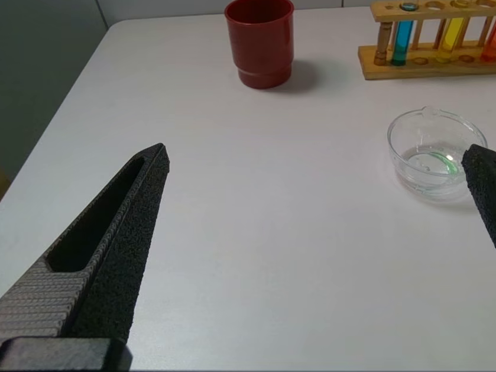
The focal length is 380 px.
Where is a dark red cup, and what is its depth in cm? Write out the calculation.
Position in the image: (258, 14)
Edges: (230, 41), (292, 41)
Size in the image = 292 − 230 = 62 px
Actual size ≈ 7.4 cm
Depth = focal length × actual size ÷ size in the image = 380 × 7.4 ÷ 62 = 45.4 cm
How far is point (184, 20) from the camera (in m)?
0.632
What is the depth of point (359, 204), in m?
0.354
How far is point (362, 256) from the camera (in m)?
0.318
